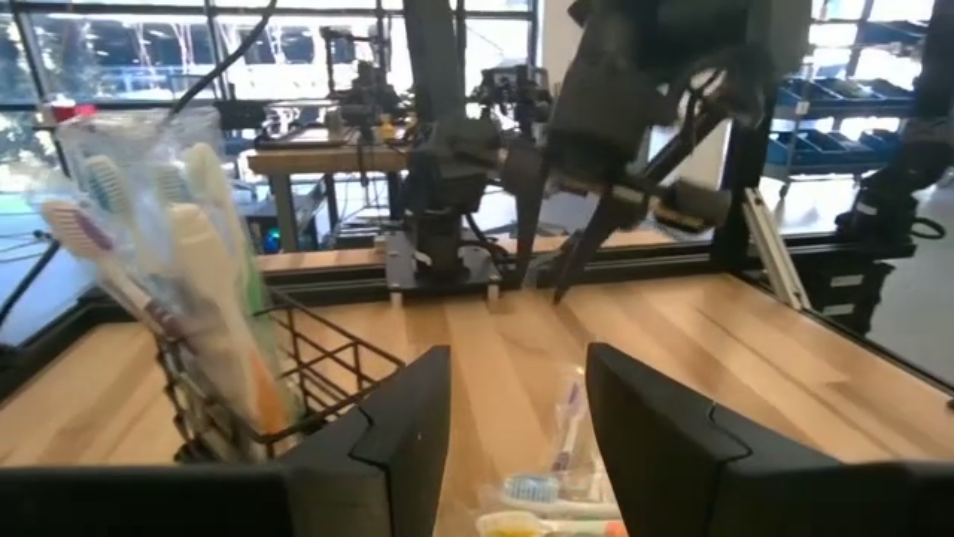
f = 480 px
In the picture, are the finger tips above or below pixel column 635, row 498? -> The finger tips appear above pixel column 635, row 498 in the picture.
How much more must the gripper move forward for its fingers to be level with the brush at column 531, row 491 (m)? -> It's 0.108 m.
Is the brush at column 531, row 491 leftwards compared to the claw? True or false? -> False
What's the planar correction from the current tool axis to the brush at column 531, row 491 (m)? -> Move 0.017 m to the right and 0.145 m down.
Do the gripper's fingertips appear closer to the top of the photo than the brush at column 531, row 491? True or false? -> True.
